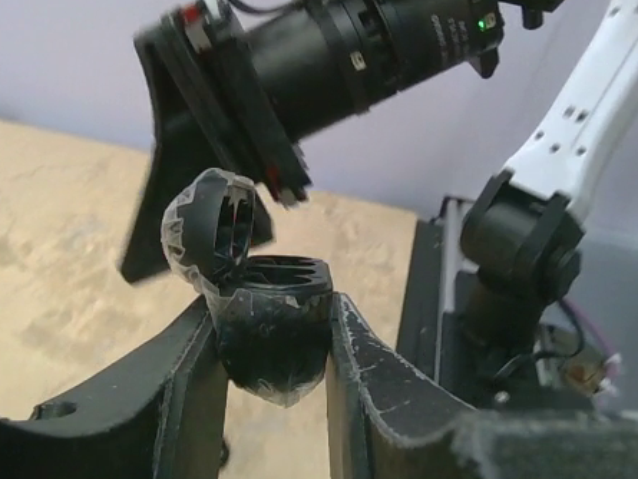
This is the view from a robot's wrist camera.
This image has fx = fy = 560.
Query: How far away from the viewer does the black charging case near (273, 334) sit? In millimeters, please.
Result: 109 millimeters
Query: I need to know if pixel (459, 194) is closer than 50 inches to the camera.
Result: yes
